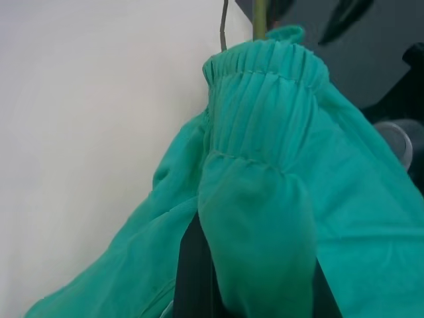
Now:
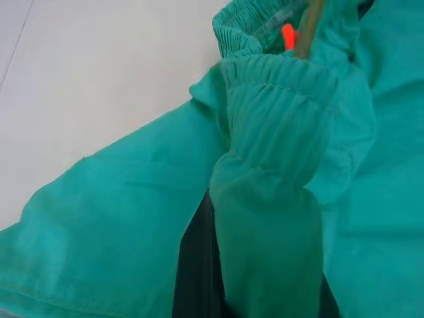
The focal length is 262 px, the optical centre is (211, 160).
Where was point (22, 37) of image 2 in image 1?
out of view
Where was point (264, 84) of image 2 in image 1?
moved
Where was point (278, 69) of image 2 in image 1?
moved
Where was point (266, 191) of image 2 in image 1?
moved
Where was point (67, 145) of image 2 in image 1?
[1, 258]
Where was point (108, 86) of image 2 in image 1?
[45, 184]
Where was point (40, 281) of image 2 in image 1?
out of view
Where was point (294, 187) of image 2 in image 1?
on the gripper
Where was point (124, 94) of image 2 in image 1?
[63, 191]
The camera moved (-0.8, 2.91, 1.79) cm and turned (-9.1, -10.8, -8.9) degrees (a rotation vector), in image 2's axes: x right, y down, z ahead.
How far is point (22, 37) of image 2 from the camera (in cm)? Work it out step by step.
Same point in image 1: out of view, so can't triangulate
Depth ≈ 28.4 cm
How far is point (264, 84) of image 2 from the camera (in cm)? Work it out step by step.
Same point in image 1: it moved, so can't triangulate
Depth ≈ 6.9 cm
